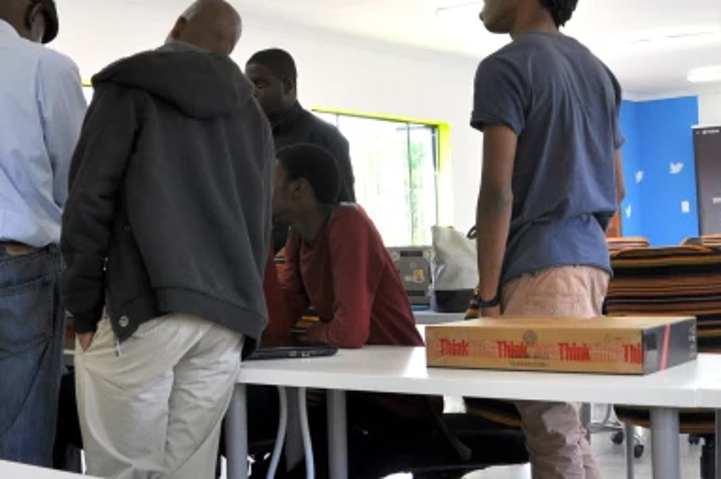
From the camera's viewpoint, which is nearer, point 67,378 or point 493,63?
point 493,63

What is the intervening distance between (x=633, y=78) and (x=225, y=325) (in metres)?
10.7

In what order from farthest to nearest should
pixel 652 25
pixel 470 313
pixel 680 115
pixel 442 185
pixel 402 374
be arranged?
1. pixel 680 115
2. pixel 442 185
3. pixel 652 25
4. pixel 470 313
5. pixel 402 374

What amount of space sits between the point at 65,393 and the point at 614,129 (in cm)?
155

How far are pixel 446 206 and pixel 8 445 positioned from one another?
864 cm

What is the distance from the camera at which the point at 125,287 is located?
2.20 metres

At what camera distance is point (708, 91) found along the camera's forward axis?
13.4 meters

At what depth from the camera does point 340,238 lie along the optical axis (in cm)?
272

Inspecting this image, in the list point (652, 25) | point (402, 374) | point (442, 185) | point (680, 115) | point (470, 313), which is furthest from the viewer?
point (680, 115)

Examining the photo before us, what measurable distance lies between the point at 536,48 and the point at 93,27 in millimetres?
5488

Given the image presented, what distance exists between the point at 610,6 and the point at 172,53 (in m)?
6.62

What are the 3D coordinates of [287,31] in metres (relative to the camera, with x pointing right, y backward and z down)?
(-0.55, -8.94, -1.59)

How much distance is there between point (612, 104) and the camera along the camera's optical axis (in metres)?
2.57

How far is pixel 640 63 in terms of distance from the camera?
445 inches

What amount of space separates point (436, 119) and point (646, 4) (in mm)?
2728

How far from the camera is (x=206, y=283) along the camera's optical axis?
7.32 feet

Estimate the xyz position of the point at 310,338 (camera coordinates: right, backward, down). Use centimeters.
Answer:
(-12, -279, 23)

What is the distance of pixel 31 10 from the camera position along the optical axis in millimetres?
2594

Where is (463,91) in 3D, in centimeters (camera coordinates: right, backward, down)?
(97, -1111, -140)

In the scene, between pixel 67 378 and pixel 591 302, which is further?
pixel 67 378

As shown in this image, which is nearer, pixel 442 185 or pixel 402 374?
pixel 402 374

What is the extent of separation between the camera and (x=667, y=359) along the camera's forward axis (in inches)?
80.0

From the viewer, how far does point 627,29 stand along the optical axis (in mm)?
9358
